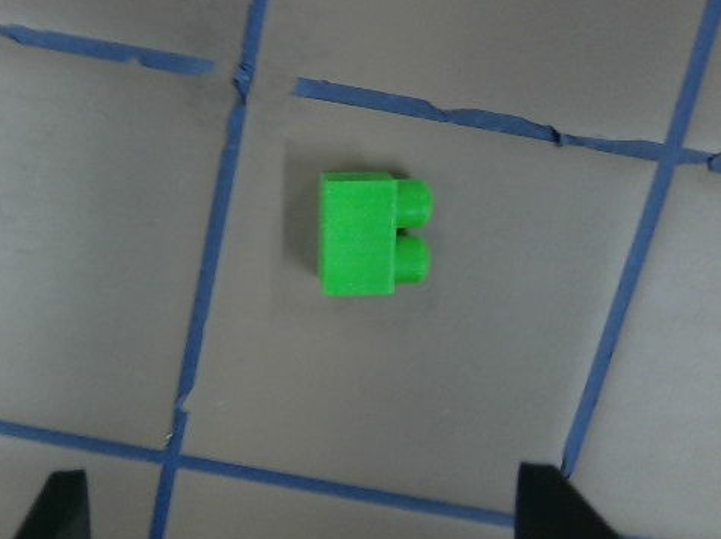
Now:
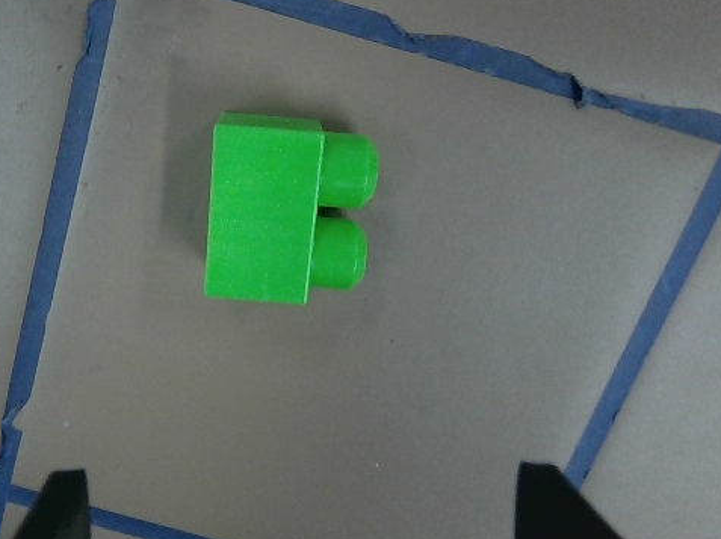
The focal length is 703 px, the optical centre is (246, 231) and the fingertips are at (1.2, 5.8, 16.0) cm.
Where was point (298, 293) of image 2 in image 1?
[387, 288]
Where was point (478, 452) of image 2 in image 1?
[516, 391]
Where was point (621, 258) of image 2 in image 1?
[600, 245]
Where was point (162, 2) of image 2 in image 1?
[277, 106]
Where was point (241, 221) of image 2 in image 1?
[344, 242]
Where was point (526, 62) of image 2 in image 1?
[521, 121]
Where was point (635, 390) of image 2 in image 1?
[622, 336]
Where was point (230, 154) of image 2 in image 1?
[335, 199]
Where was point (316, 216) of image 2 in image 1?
[396, 235]
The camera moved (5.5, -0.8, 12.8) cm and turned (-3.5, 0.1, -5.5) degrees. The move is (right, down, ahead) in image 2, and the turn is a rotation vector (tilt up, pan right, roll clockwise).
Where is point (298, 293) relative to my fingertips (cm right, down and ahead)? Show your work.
In image 1: (387, 288)
Lens distortion: small
With the camera's turn undone = (387, 288) rotated by (3.5, -0.1, 5.5) degrees = (381, 258)
Shift in x = 381 − 298 = 83 px
Pixels from centre = 381 − 246 = 135 px
Depth = (focal length × move right − pixels from centre × move ahead) ÷ shift = (703 × 5.5 − 135 × 12.8) ÷ 83 = (3866.5 − 1728) ÷ 83 = 2138.5 ÷ 83 = 25.8 cm
Right of the camera = (x − centre x) × depth ÷ focal length = (298 − 246) × 25.8 ÷ 703 = 1.9 cm
Down from the camera = (y − centre y) × depth ÷ focal length = (293 − 231) × 25.8 ÷ 703 = 2.3 cm
Offset = (right, down, depth) − fingertips = (1.9, 2.3, 25.8) − (1.2, 5.8, 16.0) = (0.7, -3.5, 9.8) cm
Between the fingers? no
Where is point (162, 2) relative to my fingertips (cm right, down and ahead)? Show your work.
In image 1: (277, 106)
Lens distortion: small
With the camera's turn undone = (277, 106) rotated by (3.5, -0.1, 5.5) degrees = (290, 65)
Shift in x = 290 − 162 = 128 px
Pixels from centre = 290 − 246 = 44 px
Depth = (focal length × move right − pixels from centre × move ahead) ÷ shift = (703 × 5.5 − 44 × 12.8) ÷ 128 = (3866.5 − 563.2) ÷ 128 = 3303.3 ÷ 128 = 25.8 cm
Right of the camera = (x − centre x) × depth ÷ focal length = (162 − 246) × 25.8 ÷ 703 = -3.1 cm
Down from the camera = (y − centre y) × depth ÷ focal length = (2 − 231) × 25.8 ÷ 703 = -8.4 cm
Offset = (right, down, depth) − fingertips = (-3.1, -8.4, 25.8) − (1.2, 5.8, 16.0) = (-4.3, -14.2, 9.8) cm
Between the fingers? no
